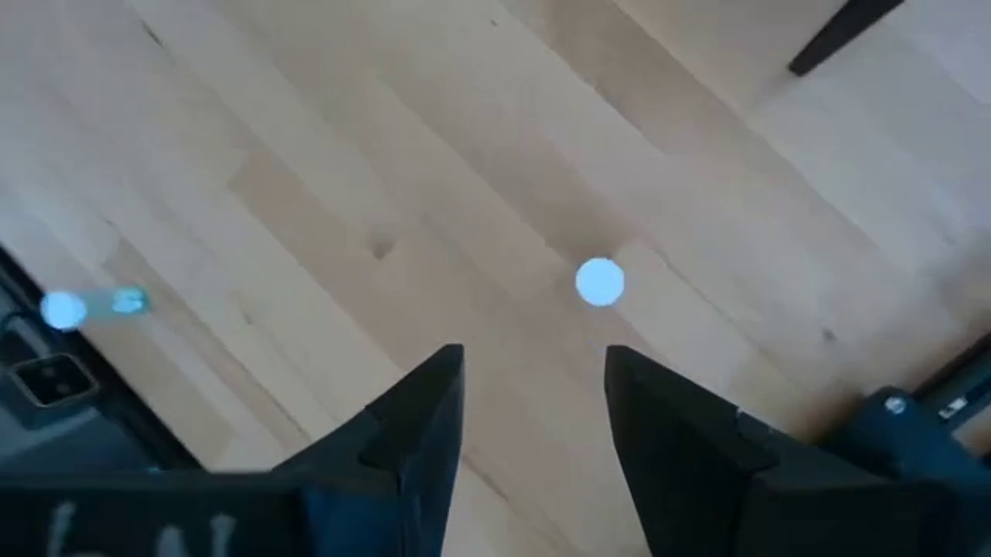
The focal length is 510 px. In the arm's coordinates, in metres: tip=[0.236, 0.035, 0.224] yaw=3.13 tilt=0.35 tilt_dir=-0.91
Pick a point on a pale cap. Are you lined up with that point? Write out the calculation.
Pale cap: at (600, 282)
Going straight down, the gripper lands at: (581, 284)
Gap right in the picture ≈ 0.010 m
Gap up in the picture ≈ 0.001 m
Picture right, in the arm's axes = (cos(yaw), sin(yaw)) = (cos(3.13), sin(3.13)) = (-1.000, 0.012)
Picture up, in the arm's axes = (-sin(yaw), cos(yaw)) = (-0.012, -1.000)
Move = gap right × picture right + gap up × picture up = 0.010 × (-1.000, 0.012) + 0.001 × (-0.012, -1.000) = (-0.010, -0.001) m
New position = tip + move = (0.236, 0.035) + (-0.010, -0.001) = (0.226, 0.034) m
Length of the move = √((-0.010)² + (-0.001)²) = 0.010 m
Lined up (within 0.02 m)? 0.010 < 0.02, so yes
